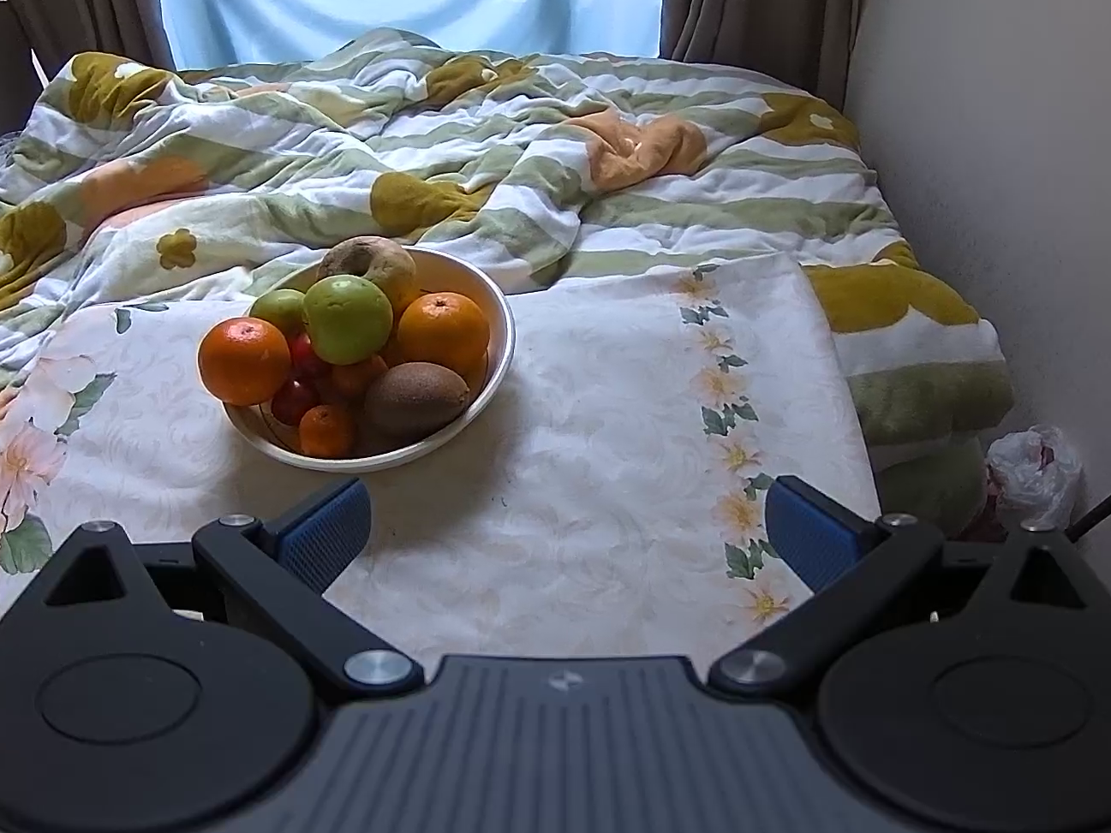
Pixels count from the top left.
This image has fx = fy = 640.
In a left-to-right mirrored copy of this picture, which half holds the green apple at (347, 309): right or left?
Right.

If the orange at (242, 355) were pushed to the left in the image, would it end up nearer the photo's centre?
No.

